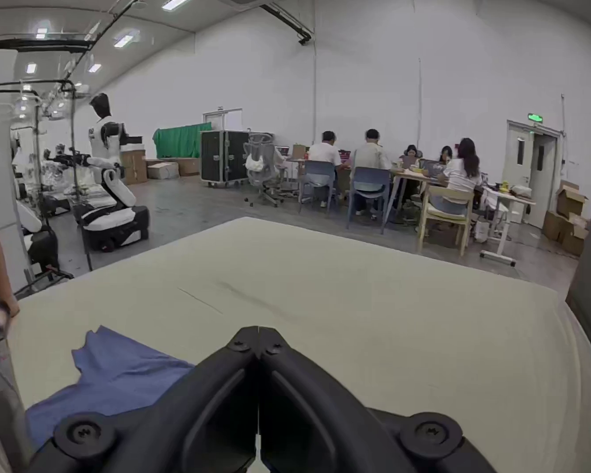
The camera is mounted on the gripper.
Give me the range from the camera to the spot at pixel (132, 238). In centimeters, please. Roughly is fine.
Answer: 218 centimeters
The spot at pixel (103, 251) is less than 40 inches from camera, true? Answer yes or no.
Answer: no
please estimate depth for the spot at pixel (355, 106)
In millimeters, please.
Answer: 5392 millimeters
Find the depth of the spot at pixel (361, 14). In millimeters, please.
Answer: 4442 millimeters
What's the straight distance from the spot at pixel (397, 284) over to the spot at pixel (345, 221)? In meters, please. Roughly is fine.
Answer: 2.61 meters
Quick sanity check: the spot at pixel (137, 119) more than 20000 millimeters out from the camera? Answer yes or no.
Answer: no
